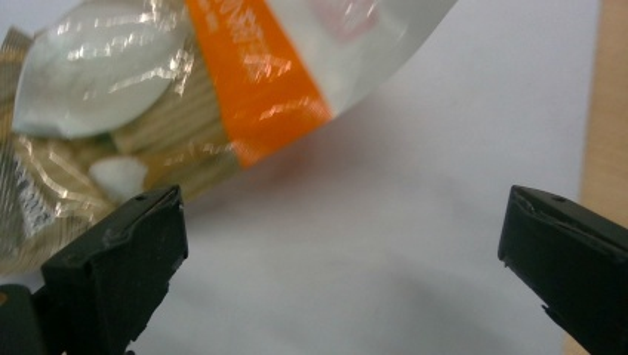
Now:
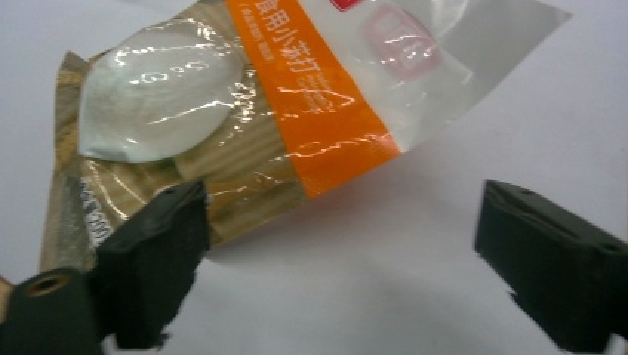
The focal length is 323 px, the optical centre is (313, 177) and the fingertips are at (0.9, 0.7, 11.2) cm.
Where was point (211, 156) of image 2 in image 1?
[148, 128]
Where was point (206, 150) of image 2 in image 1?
[144, 123]
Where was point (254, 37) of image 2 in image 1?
[201, 9]
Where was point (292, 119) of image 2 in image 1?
[230, 88]
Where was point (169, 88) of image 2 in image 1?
[108, 61]
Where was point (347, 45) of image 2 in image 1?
[291, 11]
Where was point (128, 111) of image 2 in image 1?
[64, 86]
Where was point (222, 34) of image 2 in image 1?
[169, 6]
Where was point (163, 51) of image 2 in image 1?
[105, 23]
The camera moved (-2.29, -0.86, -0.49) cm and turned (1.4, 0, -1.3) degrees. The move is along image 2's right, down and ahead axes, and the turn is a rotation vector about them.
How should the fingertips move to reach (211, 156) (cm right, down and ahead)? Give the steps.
In image 1: (148, 128)
Lens distortion: small
Corrected for the turn = (148, 128) rotated by (-1.4, 0, 1.3) degrees = (150, 132)
Parallax in x = 150 - 211 = -61 px
Pixels from centre = 150 - 313 = -163 px
Depth = (focal length * move right - pixels from centre * move ahead) / parallax = (323 * (-2.29) - (-163) * (-0.49)) / (-61) = (-739.67 - 79.87) / (-61) = -819.54 / (-61) = 13.4 cm
Right of the camera = (x - centre x) * depth / focal length = (211 - 313) * 13.4 / 323 = -4.2 cm
Down from the camera = (y - centre y) * depth / focal length = (156 - 177) * 13.4 / 323 = -0.9 cm
Offset = (right, down, depth) - fingertips = (-4.2, -0.9, 13.4) - (0.9, 0.7, 11.2) = (-5.1, -1.6, 2.2) cm
Between the fingers? no
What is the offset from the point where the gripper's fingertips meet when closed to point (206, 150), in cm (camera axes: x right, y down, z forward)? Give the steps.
In image 1: (144, 123)
Lens distortion: small
Corrected for the turn = (144, 123) rotated by (-1.4, 0, 1.3) degrees = (146, 127)
Parallax in x = 146 - 206 = -60 px
Pixels from centre = 146 - 313 = -167 px
Depth = (focal length * move right - pixels from centre * move ahead) / parallax = (323 * (-2.29) - (-167) * (-0.49)) / (-60) = (-739.67 - 81.83) / (-60) = -821.5 / (-60) = 13.7 cm
Right of the camera = (x - centre x) * depth / focal length = (206 - 313) * 13.7 / 323 = -4.5 cm
Down from the camera = (y - centre y) * depth / focal length = (150 - 177) * 13.7 / 323 = -1.1 cm
Offset = (right, down, depth) - fingertips = (-4.5, -1.1, 13.7) - (0.9, 0.7, 11.2) = (-5.4, -1.8, 2.5) cm
Between the fingers? no
